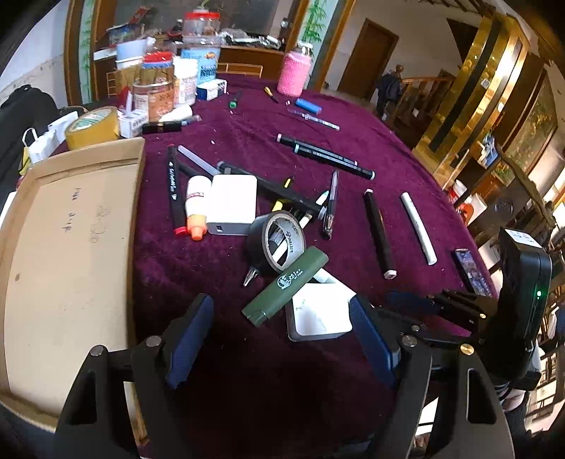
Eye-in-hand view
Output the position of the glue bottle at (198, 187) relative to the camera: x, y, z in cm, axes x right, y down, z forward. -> -8.4, -5.1, 20.5
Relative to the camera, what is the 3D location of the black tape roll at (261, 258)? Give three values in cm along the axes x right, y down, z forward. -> -1.6, 1.7, 17.1
